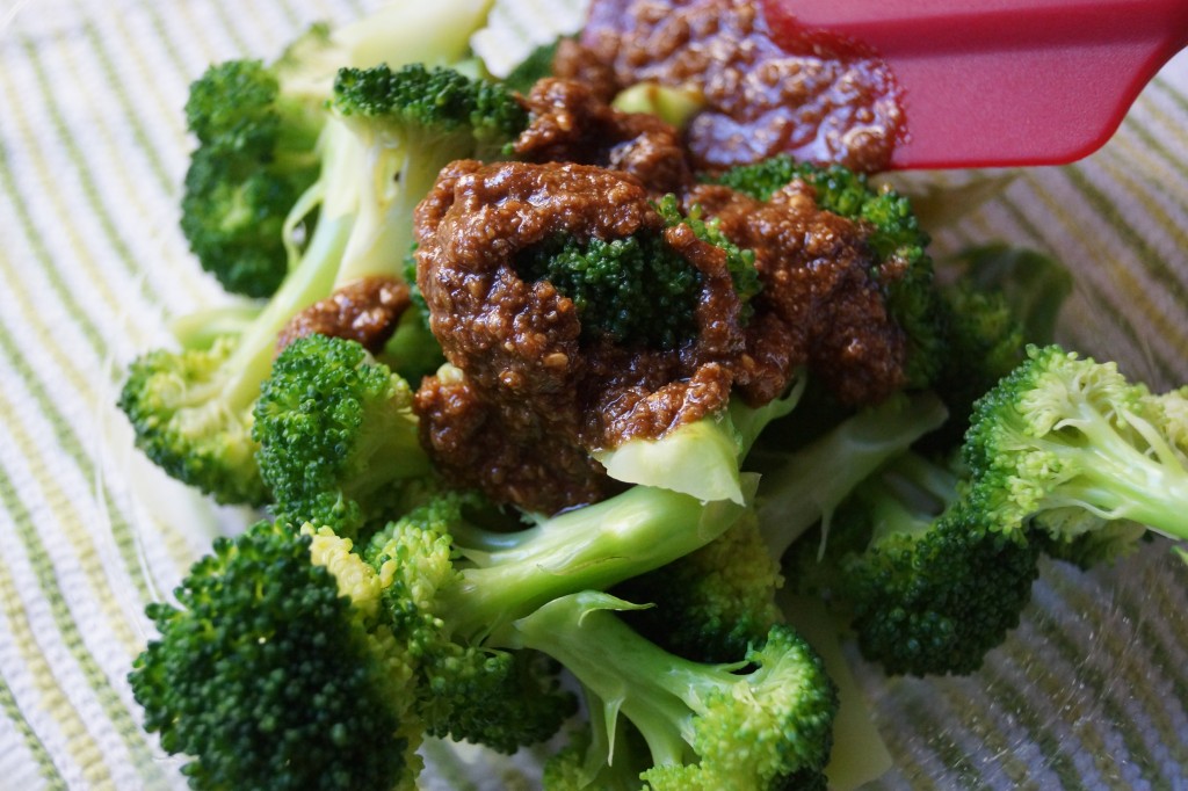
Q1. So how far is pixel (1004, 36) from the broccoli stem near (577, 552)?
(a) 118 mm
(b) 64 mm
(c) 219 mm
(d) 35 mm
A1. a

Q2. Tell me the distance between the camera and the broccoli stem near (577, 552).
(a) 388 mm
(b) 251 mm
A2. b

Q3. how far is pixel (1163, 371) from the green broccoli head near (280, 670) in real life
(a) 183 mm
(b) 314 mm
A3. a

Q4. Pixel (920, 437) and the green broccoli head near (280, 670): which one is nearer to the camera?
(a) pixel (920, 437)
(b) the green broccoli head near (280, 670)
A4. b

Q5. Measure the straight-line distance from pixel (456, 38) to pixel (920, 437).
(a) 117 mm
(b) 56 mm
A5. a

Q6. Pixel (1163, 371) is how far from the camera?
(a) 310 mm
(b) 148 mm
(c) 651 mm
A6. a

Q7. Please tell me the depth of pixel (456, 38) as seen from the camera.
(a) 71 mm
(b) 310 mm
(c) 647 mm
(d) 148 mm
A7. b

